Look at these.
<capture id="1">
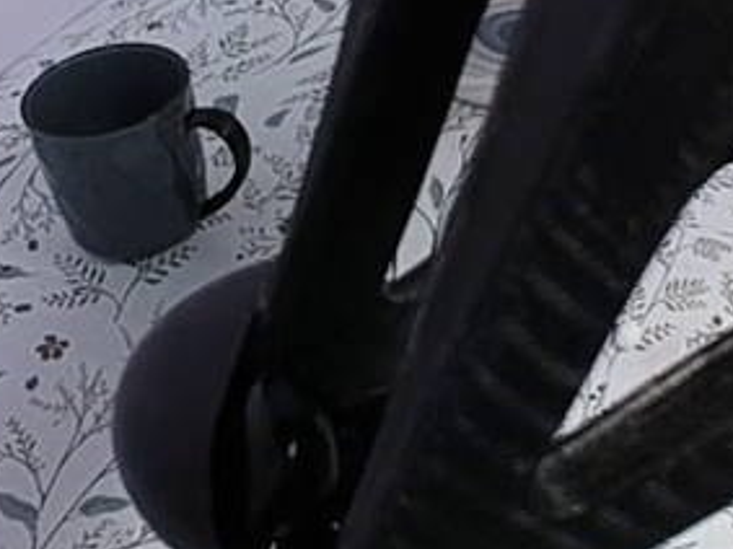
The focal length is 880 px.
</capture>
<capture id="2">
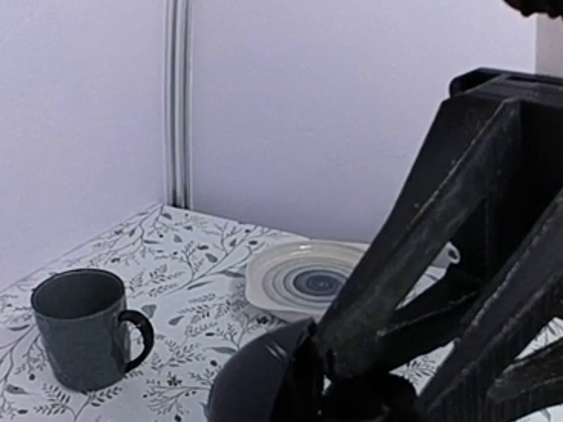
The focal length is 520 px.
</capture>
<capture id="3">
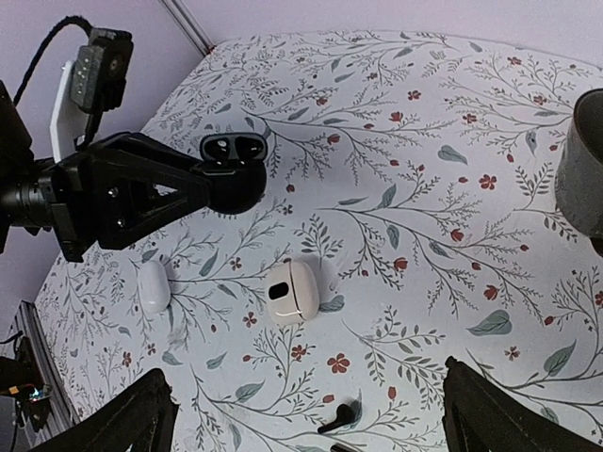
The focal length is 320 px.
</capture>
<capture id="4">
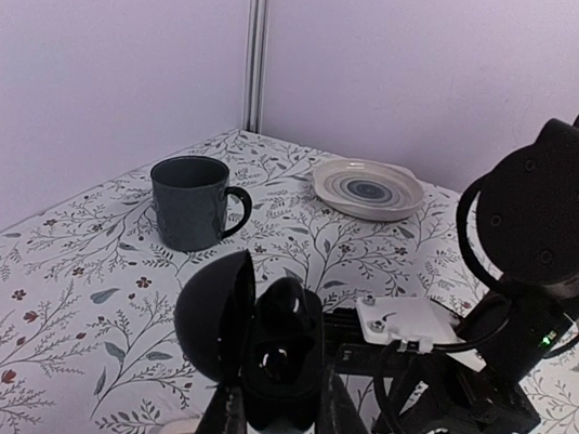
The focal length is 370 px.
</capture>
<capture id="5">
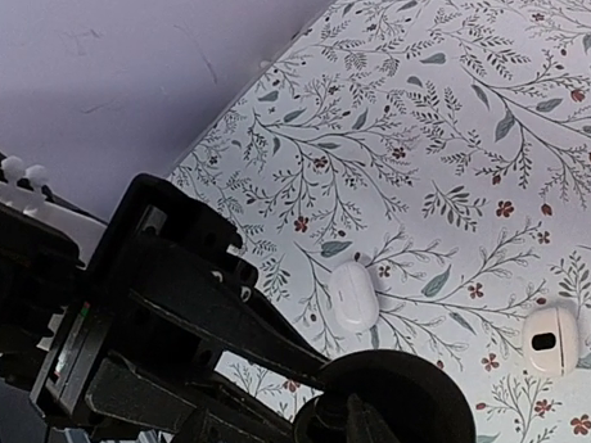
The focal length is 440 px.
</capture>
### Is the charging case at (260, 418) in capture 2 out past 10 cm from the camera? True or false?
False

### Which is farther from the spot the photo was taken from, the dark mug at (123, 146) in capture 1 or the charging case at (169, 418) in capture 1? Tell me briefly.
Probably the dark mug.

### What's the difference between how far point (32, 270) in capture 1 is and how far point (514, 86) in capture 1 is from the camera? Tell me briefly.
by 41.3 cm

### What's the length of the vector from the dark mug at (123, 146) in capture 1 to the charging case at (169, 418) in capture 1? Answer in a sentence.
It comes to 34.1 cm.

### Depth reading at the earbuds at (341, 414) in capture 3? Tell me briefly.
Maybe 20.4 cm.

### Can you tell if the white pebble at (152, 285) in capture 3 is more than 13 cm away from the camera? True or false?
True

